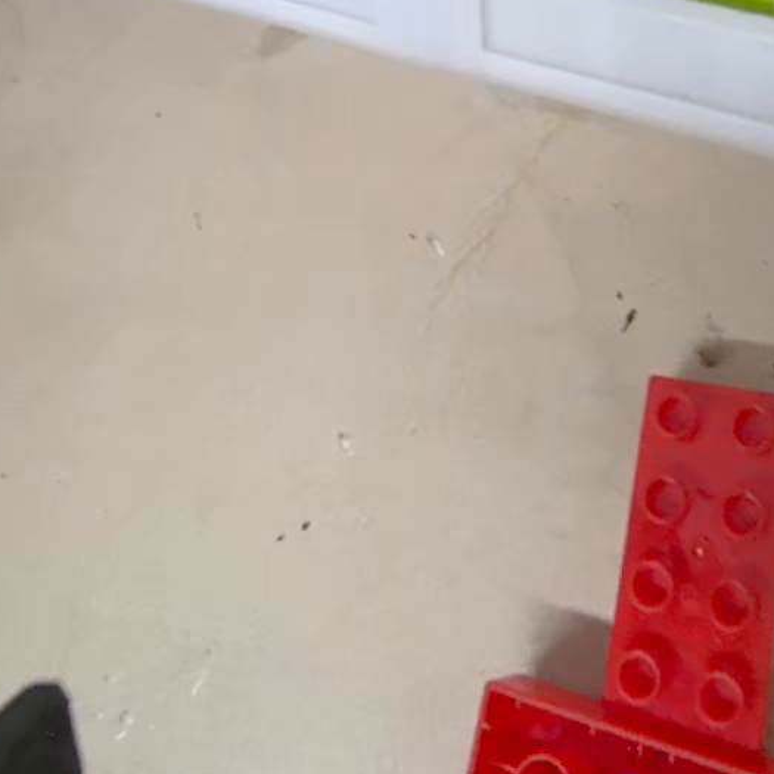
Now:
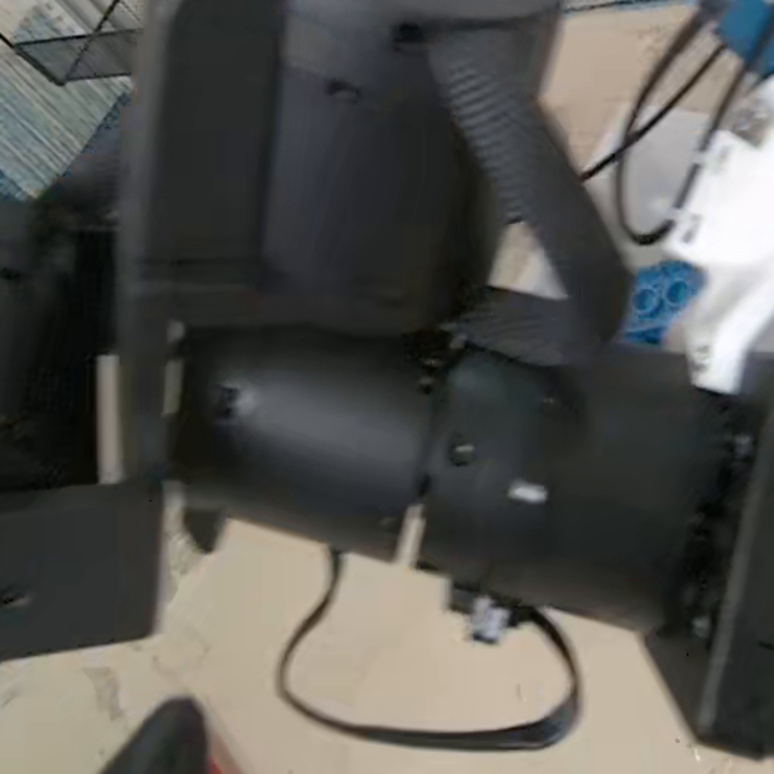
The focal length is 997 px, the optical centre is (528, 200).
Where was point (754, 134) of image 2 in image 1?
out of view
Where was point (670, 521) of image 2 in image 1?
out of view
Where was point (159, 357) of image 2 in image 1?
out of view
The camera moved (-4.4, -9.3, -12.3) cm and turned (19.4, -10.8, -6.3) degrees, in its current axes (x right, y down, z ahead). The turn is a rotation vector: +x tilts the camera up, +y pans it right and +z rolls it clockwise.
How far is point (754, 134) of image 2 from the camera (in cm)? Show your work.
Same point in image 1: out of view, so can't triangulate
Depth: about 22.4 cm
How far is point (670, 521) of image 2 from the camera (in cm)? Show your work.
Same point in image 1: out of view, so can't triangulate
Depth: about 19.2 cm
